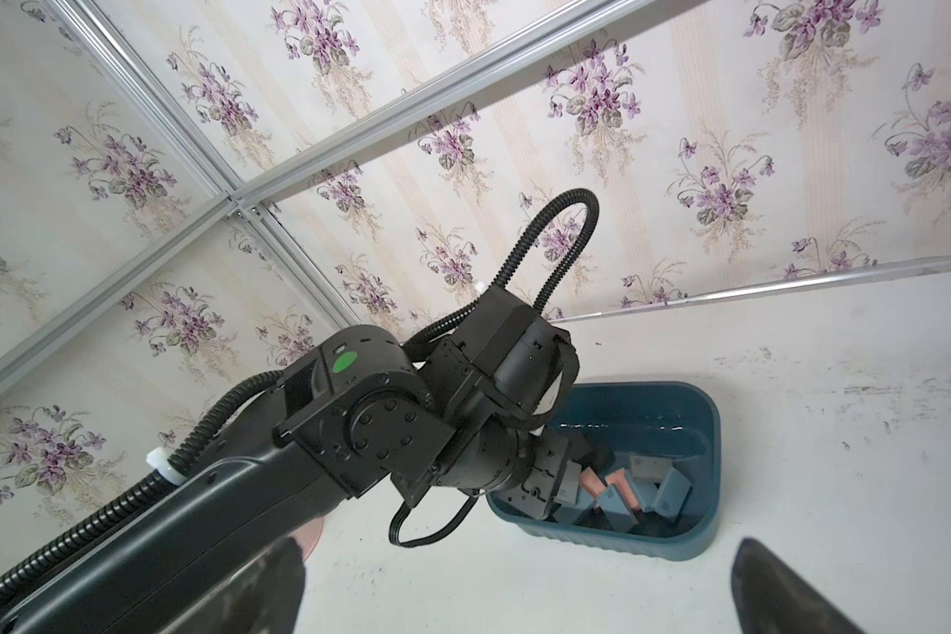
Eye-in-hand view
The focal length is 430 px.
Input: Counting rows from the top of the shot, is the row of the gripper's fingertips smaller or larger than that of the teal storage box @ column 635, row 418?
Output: larger
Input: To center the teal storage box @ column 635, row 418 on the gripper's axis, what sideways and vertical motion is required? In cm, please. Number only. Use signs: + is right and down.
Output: (14.6, 23.8)
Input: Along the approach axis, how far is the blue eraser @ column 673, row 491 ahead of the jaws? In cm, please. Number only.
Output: 25.2
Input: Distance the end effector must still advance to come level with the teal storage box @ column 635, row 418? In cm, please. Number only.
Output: 34.5
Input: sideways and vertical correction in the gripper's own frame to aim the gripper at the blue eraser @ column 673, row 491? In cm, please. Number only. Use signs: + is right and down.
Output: (16.2, 25.0)
